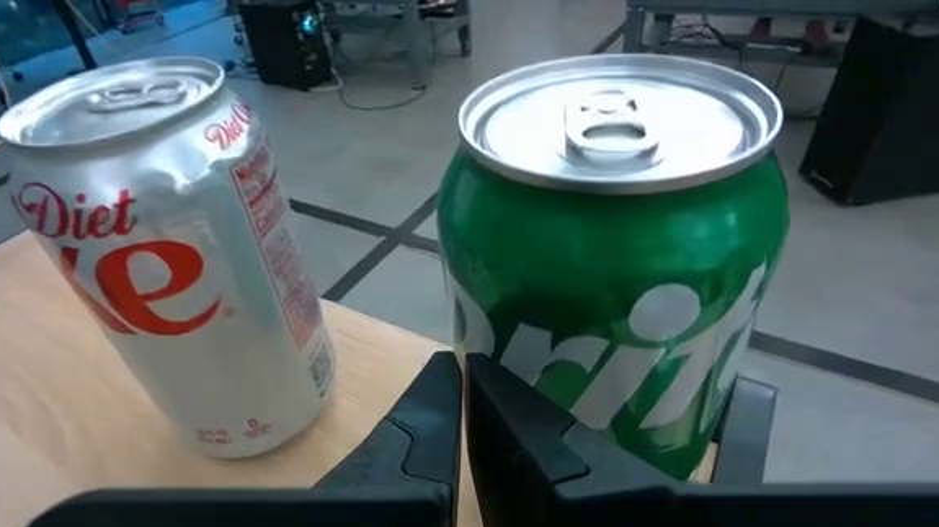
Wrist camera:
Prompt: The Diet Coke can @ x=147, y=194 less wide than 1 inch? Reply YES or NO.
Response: NO

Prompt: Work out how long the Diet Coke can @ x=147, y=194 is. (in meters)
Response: 0.130 meters

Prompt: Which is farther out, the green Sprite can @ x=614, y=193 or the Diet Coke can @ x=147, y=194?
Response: the Diet Coke can

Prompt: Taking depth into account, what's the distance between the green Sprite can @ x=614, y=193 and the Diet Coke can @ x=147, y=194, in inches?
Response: 4.0 inches

